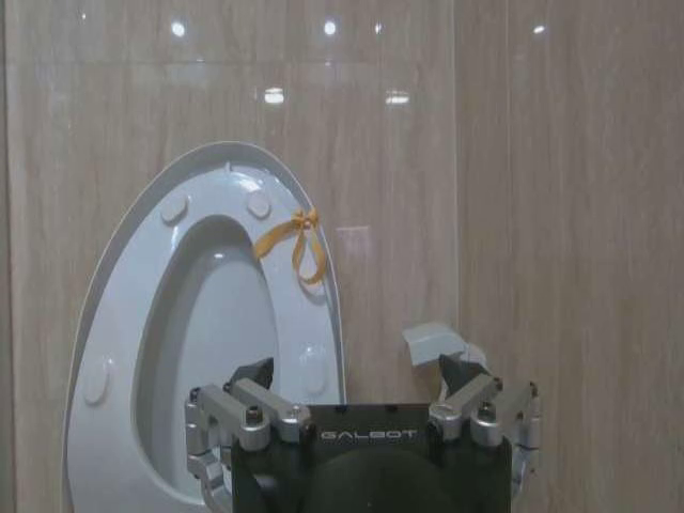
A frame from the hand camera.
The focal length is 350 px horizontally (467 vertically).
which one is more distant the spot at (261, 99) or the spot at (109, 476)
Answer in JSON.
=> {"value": "spot at (261, 99)"}
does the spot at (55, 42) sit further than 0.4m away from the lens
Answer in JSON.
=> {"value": true}
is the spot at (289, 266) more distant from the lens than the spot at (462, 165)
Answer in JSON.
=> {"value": false}
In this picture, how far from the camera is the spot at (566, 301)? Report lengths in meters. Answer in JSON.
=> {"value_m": 0.433}
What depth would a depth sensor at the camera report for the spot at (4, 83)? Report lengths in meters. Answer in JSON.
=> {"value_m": 0.795}
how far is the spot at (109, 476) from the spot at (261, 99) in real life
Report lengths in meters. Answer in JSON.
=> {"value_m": 0.632}
